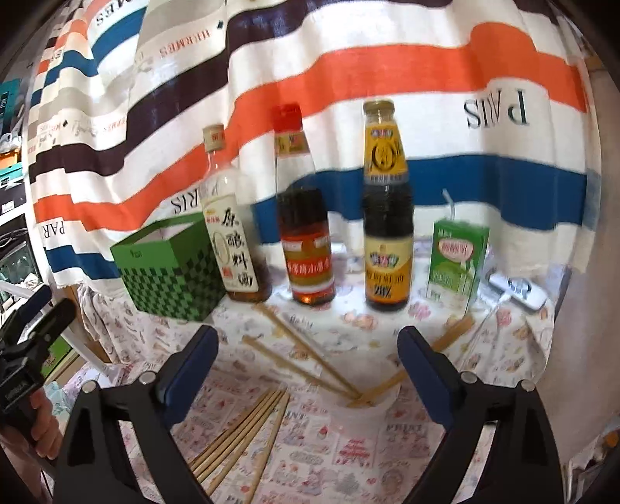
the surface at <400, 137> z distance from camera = 20.6 centimetres.
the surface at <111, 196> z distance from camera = 33.4 centimetres.
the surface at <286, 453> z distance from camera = 24.3 centimetres.
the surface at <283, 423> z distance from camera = 29.1 centimetres.
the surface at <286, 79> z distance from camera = 23.8 centimetres.
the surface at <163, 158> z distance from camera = 30.0 centimetres.
